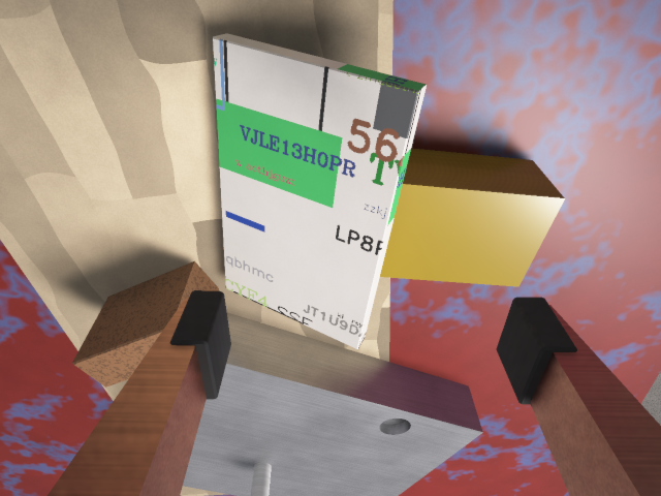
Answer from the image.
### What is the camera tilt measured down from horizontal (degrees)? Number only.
52

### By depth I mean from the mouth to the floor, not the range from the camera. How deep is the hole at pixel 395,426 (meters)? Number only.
0.007

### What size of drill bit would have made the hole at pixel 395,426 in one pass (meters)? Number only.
0.021

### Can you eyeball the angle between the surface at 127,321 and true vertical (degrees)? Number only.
0

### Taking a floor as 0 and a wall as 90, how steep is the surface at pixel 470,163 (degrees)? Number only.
90

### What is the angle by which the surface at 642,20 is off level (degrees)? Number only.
0

